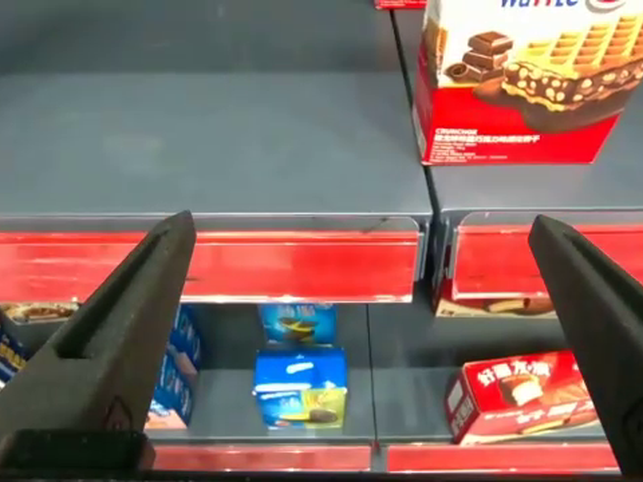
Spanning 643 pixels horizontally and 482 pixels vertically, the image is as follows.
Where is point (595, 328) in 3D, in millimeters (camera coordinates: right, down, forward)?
(59, 19, 92)

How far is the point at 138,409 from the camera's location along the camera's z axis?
87 millimetres

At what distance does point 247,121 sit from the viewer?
27.3 centimetres

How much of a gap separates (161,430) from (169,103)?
413 millimetres

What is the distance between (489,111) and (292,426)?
44.0cm

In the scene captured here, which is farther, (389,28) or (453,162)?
(389,28)

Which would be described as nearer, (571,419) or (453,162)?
(453,162)

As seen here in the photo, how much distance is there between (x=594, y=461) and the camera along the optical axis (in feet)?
1.712

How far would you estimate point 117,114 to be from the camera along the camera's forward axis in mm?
283

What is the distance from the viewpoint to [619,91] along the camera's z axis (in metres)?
0.204

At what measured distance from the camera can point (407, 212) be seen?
0.725 ft

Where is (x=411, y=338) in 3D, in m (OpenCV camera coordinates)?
(0.128, 0.137, 0.616)

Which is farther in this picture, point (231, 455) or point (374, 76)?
point (231, 455)

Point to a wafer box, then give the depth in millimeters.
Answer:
(524, 81), 201 millimeters

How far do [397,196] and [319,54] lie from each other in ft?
0.503

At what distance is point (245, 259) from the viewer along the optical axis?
0.222 m

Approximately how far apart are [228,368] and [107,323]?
0.532 meters

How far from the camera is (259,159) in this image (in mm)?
250
